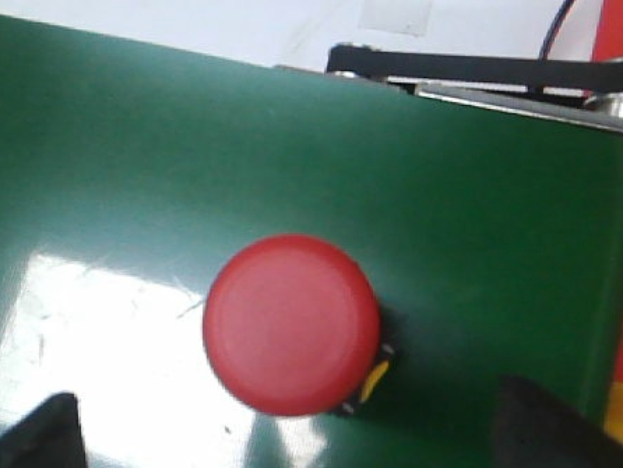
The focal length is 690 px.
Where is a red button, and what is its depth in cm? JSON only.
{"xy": [291, 319], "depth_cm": 12.7}
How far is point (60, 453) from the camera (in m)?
0.101
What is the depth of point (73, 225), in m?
0.236
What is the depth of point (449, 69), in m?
0.243
